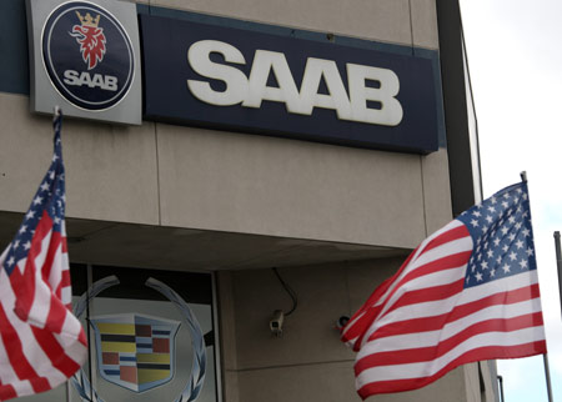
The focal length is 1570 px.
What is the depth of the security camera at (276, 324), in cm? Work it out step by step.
Endpoints: (279, 309), (274, 335)
Actual span: about 34.4 cm
Span in the image = sqrt((279 - 274)^2 + (335 - 309)^2) = 26 px
Distance from the camera = focal length * actual span / span in the image = 1570 * 34.4 / 26 = 2077.2 cm
